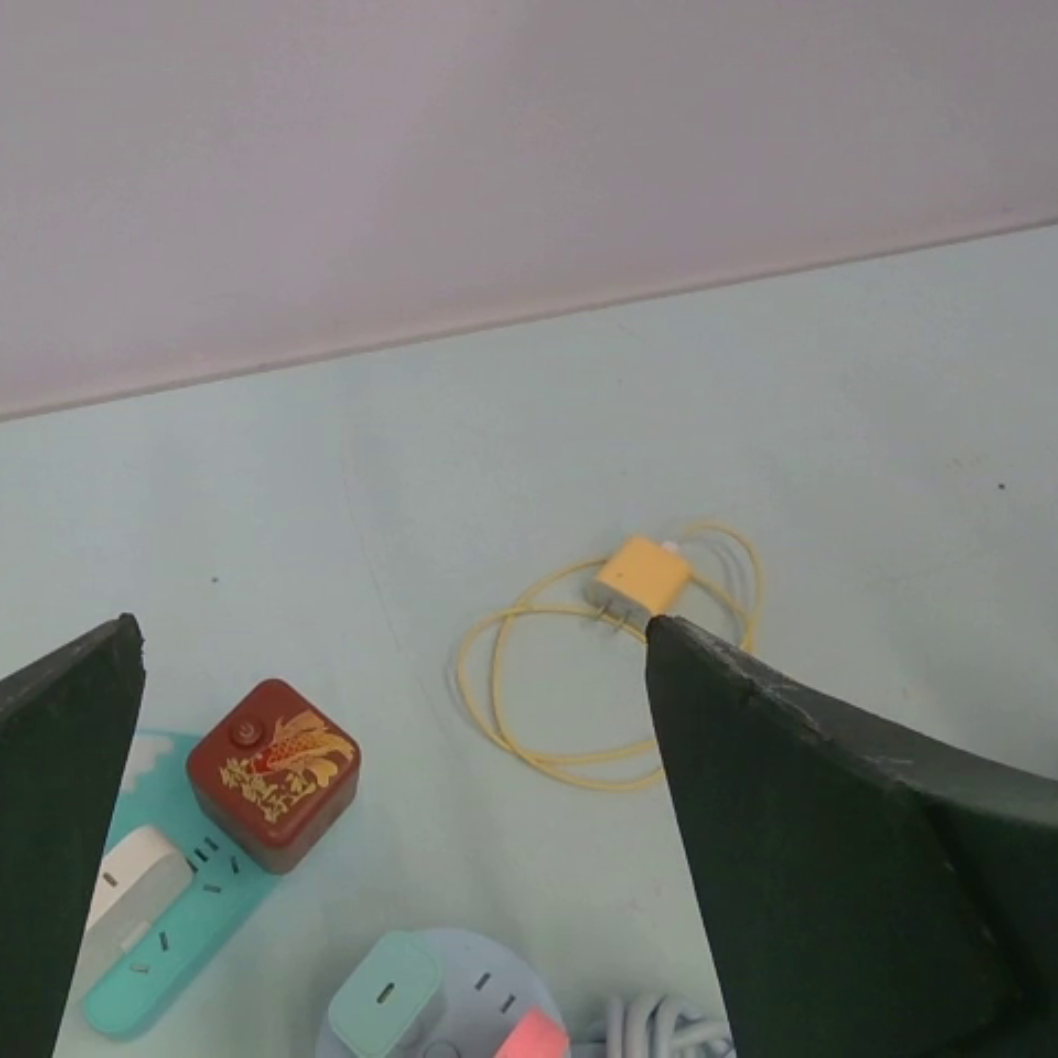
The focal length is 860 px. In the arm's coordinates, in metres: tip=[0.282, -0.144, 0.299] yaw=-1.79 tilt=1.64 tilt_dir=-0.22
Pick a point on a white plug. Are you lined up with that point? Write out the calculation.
White plug: at (146, 871)
Going straight down, the gripper lands at: (434, 1005)
Error right in the picture ~ -0.109 m
Error up in the picture ~ 0.042 m
Picture right, in the arm's axes = (cos(yaw), sin(yaw)) = (cos(-1.79), sin(-1.79)) = (-0.217, -0.976)
Picture up, in the arm's axes = (-sin(yaw), cos(yaw)) = (0.976, -0.217)
Move = error right * picture right + error up * picture up = -0.109 * (-0.217, -0.976) + 0.042 * (0.976, -0.217) = (0.065, 0.097) m
Goal = tip + move = (0.282, -0.144) + (0.065, 0.097) = (0.347, -0.047) m
Distance to move = sqrt(0.065**2 + 0.097**2) = 0.117 m
Lined up (within 0.02 m)? 0.117 >= 0.02, so no
